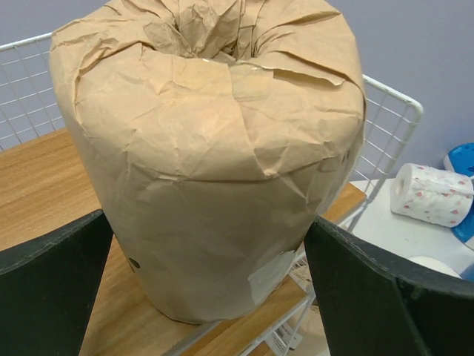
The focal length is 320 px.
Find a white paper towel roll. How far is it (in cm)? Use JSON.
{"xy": [434, 193], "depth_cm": 62.7}
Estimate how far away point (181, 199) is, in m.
0.07
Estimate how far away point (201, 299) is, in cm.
12.2
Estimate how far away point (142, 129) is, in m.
0.07
